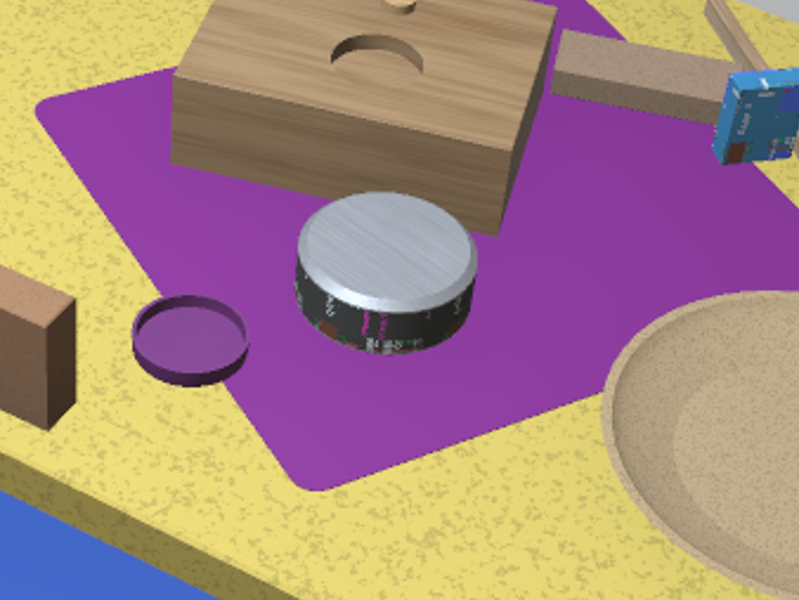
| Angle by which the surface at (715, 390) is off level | 2° |
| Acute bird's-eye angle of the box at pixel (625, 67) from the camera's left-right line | 11° |
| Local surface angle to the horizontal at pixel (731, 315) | 31° |
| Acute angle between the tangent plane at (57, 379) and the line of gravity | 0° |
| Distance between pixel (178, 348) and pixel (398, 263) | 10.9 cm |
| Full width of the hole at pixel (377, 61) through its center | 4.7 cm |
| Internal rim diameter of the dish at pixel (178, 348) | 5.0 cm |
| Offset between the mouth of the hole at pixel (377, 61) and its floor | 0.9 cm |
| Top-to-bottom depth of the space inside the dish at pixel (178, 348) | 0.7 cm |
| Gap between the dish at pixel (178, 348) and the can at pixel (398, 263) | 2.9 cm |
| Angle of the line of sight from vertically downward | 48° |
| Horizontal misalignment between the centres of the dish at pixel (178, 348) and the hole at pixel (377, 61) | 17.7 cm |
